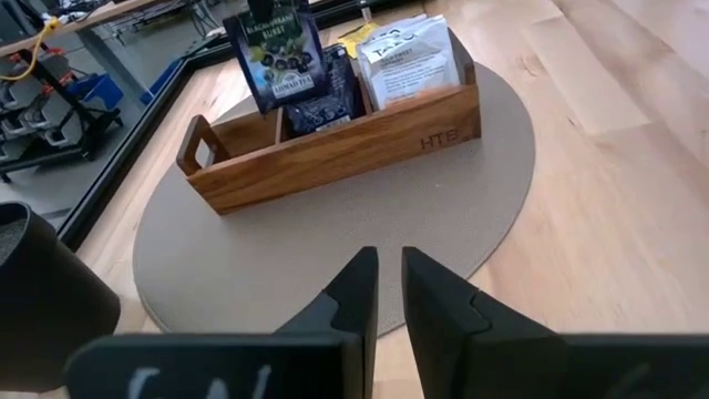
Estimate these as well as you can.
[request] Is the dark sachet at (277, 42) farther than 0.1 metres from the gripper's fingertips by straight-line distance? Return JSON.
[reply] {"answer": true}
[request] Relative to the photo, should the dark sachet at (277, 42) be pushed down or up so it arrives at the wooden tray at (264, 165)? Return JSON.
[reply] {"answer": "down"}
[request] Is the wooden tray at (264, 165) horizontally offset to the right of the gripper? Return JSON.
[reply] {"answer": false}
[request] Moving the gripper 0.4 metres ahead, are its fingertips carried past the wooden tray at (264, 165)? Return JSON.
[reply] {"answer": true}
